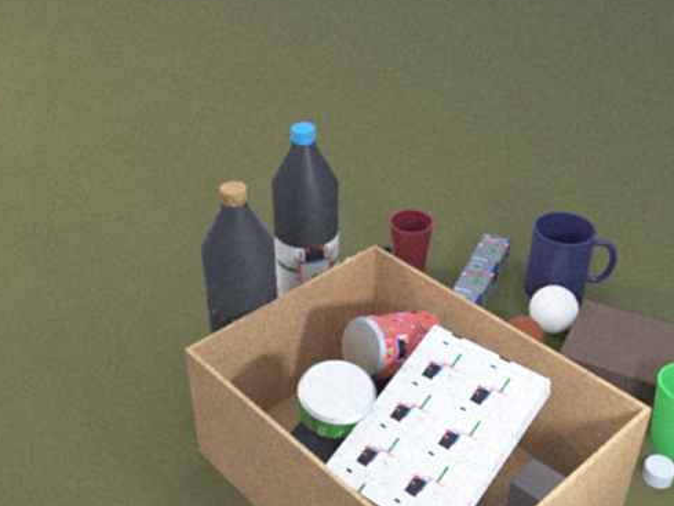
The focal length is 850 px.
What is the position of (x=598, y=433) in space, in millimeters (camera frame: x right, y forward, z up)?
(287, 944, -198)

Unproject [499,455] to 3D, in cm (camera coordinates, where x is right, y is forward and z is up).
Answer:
(16.3, 85.9, -20.3)

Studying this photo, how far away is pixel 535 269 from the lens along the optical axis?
126.7 centimetres

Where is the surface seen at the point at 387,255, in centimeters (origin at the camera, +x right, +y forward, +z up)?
(6.5, 110.0, -0.4)

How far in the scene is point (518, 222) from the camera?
57.83 inches

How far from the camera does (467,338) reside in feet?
3.432

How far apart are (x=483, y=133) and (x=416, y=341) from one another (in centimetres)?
84.1

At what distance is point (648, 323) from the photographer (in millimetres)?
1185

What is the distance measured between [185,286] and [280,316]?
33.5 centimetres

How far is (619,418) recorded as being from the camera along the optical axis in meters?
0.911

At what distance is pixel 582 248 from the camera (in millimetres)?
1222

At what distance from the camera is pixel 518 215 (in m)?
1.487

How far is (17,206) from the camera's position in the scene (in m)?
1.521

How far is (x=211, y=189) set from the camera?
5.131ft
